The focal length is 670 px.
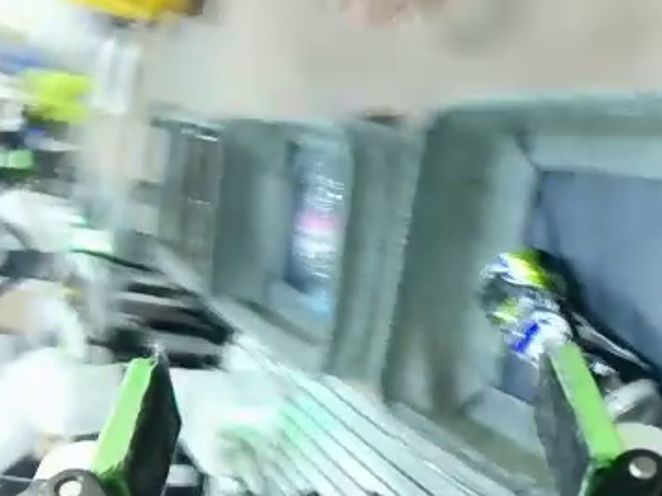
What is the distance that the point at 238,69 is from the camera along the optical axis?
1.055 meters

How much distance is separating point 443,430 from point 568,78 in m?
0.260

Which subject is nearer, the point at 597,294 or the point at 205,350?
the point at 597,294

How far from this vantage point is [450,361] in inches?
19.38

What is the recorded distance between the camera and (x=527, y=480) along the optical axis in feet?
1.186

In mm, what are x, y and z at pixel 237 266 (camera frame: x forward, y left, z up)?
(803, 112, -23)

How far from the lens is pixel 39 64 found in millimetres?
5148

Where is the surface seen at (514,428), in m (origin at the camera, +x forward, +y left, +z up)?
(0.443, -0.125, -0.125)

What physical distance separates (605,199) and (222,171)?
1.573ft

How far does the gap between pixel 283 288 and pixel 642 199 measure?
0.478m

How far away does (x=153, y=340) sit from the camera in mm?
2573

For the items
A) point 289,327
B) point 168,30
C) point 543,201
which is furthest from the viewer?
point 168,30

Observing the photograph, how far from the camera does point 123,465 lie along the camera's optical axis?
10.9cm

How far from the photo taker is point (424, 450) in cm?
76.1

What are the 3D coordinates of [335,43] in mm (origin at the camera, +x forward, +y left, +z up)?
(774, -5, 241)

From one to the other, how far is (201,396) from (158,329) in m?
1.638

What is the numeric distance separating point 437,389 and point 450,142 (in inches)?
7.05

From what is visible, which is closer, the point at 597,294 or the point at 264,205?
the point at 597,294

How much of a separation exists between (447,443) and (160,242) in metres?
0.785

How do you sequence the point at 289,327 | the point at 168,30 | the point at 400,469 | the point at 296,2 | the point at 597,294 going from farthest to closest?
the point at 168,30
the point at 296,2
the point at 400,469
the point at 289,327
the point at 597,294

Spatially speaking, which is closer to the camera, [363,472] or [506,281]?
[506,281]

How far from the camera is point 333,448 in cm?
93.6

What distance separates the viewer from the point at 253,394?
110.9 cm
